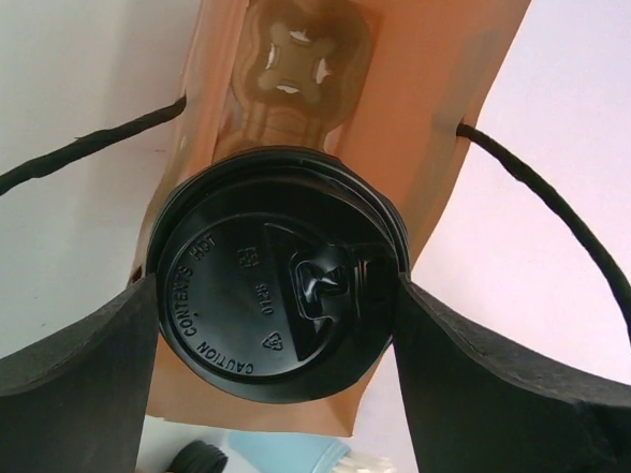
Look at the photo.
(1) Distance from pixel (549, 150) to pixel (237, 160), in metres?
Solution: 0.635 m
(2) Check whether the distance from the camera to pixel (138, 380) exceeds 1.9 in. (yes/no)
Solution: yes
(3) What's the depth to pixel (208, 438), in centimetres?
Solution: 64.8 cm
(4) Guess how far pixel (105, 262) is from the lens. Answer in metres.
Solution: 0.367 m
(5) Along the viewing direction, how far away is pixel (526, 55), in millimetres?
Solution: 677 mm
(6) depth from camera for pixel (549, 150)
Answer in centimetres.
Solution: 66.3 cm
